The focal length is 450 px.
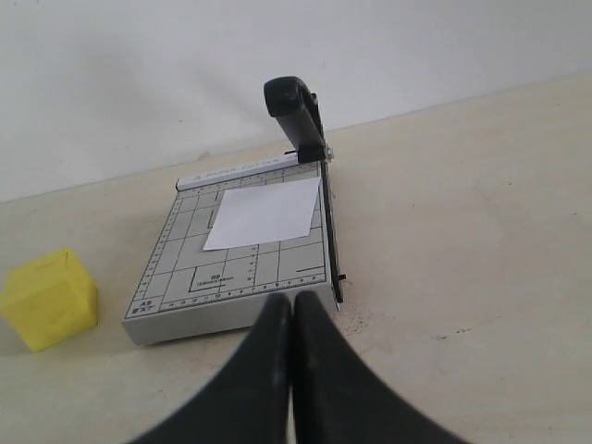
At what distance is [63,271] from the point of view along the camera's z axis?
1.375ft

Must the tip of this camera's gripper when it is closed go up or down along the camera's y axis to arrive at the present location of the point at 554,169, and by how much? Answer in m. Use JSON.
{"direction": "up", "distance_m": 0.064}

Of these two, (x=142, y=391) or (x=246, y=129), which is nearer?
(x=142, y=391)

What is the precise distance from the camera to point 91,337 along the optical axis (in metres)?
0.43

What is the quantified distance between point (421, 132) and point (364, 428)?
0.56m

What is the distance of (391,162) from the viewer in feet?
1.79

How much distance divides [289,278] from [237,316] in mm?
53

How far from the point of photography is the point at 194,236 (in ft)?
1.49

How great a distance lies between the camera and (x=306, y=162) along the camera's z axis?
516mm

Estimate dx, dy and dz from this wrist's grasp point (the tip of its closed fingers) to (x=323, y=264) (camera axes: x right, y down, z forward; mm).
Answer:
(24, 18, 249)

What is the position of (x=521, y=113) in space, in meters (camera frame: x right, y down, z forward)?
(0.276, -0.108, 0.559)

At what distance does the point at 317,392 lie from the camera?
73mm

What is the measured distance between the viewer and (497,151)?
0.51 metres

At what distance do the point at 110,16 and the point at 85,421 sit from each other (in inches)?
18.04

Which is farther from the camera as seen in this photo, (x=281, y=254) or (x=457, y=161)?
(x=457, y=161)

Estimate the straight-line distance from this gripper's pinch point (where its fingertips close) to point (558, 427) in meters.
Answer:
0.23

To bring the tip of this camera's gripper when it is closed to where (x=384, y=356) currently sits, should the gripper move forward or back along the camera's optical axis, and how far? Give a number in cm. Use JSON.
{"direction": "forward", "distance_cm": 20.7}

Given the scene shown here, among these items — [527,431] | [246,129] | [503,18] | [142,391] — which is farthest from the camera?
[246,129]

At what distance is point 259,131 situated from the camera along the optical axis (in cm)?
65.8

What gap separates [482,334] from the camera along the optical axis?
0.32 meters

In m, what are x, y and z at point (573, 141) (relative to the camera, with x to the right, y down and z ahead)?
(0.293, -0.064, 0.484)

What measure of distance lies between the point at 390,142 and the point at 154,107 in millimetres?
327

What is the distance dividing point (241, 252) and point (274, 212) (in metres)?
0.06

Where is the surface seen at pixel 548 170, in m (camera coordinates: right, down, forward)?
(0.250, -0.031, 0.453)

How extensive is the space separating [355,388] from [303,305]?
3.4 cm

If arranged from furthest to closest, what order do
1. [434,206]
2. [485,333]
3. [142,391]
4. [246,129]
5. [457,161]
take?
[246,129]
[457,161]
[434,206]
[142,391]
[485,333]

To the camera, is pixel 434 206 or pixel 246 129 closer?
pixel 434 206
